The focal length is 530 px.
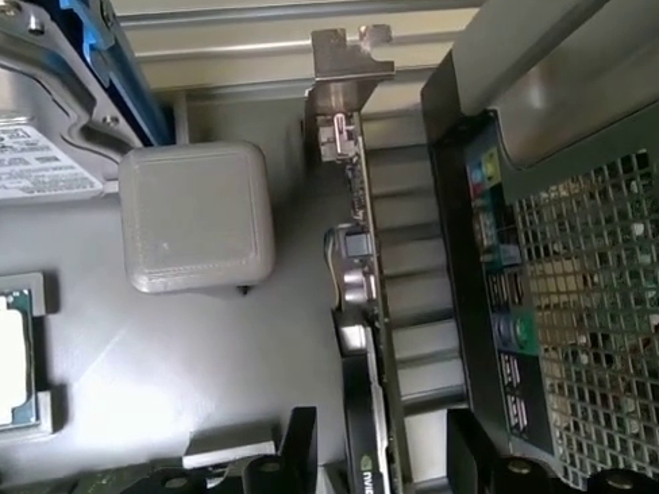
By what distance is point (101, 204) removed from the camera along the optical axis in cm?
23.5

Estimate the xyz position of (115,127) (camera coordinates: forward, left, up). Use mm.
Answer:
(160, 65, 36)

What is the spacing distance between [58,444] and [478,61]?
22.5 cm

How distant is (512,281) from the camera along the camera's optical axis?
0.701ft

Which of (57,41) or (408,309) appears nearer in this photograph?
(57,41)

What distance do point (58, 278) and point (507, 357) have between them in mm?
195

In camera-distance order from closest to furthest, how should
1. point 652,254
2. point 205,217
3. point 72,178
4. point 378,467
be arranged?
point 205,217 < point 652,254 < point 378,467 < point 72,178

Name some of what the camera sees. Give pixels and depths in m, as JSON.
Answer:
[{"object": "gpu", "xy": [365, 301], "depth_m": 0.166}, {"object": "grey block", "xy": [197, 220], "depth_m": 0.102}, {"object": "small green logo", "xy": [366, 463], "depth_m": 0.163}]

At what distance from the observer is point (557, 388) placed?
19.1 centimetres

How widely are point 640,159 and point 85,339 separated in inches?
8.50

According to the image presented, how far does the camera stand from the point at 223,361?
23.4 cm

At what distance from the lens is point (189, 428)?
229 millimetres

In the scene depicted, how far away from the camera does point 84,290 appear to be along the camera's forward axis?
231 millimetres

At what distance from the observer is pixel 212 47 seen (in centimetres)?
25.4

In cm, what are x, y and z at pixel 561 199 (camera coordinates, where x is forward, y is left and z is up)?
(17.2, -7.6, 1.6)

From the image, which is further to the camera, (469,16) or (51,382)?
(469,16)

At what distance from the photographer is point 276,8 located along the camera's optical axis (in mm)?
260
